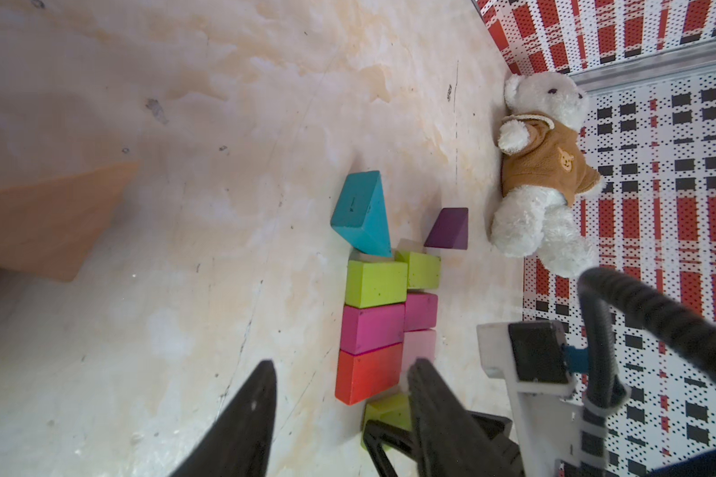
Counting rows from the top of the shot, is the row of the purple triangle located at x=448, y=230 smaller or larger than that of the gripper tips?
smaller
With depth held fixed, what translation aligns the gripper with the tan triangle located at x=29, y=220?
left by 8.5 cm, then up by 4.8 cm
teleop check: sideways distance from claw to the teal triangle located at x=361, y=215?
right by 1.3 cm
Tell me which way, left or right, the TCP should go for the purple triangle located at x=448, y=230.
right
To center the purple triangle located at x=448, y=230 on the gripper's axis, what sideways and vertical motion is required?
right by 10.8 cm, then down by 6.9 cm
